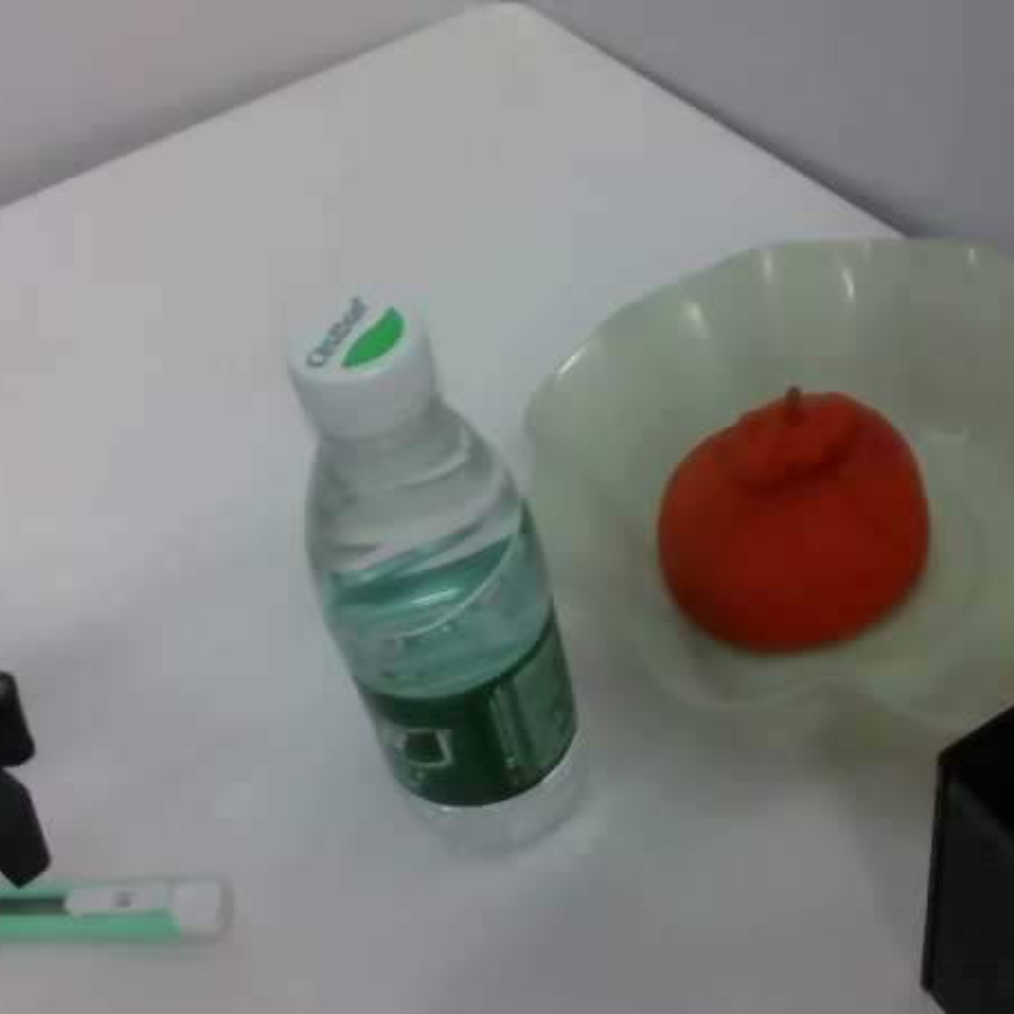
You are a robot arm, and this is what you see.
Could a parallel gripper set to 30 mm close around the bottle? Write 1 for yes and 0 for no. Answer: 0
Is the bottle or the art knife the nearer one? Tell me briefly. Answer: Looks like the bottle.
